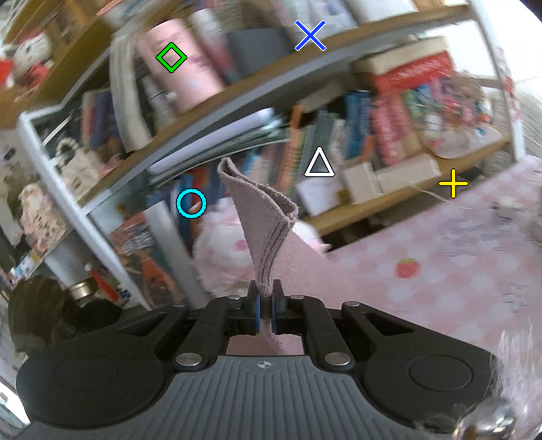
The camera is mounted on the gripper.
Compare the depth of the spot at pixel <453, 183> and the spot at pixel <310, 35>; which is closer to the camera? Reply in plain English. The nearer one is the spot at pixel <310, 35>.
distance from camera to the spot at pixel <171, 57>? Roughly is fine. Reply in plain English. Roughly 30 cm from the viewpoint.
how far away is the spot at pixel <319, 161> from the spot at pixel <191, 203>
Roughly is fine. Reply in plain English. I get 27 cm.
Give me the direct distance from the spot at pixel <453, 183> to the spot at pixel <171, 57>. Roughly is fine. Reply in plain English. It comes to 54 cm.
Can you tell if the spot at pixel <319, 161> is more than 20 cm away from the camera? yes
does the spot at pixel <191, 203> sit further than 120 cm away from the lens no
